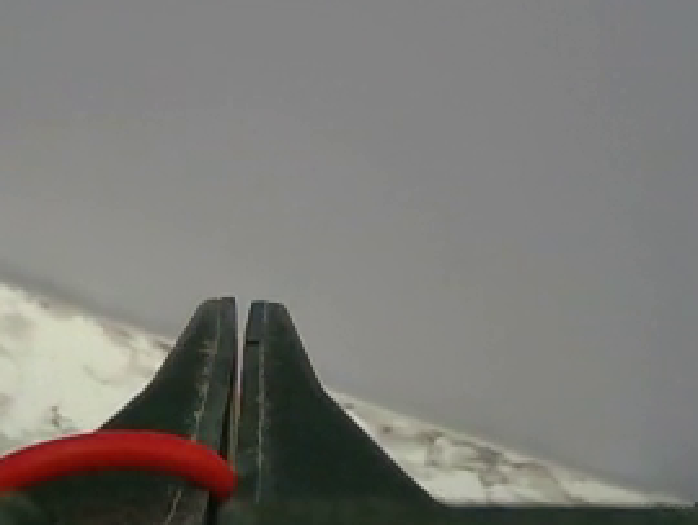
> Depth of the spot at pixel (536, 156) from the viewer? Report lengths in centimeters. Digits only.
58.5
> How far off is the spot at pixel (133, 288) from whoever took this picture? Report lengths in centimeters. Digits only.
72.2
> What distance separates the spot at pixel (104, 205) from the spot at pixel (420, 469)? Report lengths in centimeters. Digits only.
29.5
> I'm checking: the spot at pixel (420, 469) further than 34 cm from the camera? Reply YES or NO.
YES.
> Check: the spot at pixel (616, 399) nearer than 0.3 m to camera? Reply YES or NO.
NO.
